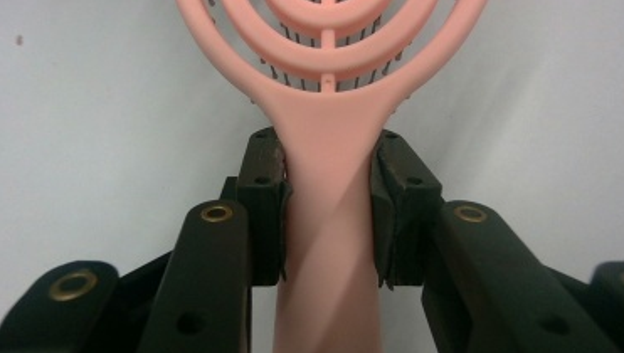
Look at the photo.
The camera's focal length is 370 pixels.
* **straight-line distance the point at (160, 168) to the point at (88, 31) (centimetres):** 7
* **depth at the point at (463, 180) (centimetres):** 12
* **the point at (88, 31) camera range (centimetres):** 15
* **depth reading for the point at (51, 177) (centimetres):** 14
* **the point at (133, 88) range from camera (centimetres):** 14
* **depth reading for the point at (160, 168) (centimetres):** 13
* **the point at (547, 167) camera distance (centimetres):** 12
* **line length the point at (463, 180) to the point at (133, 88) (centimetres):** 13
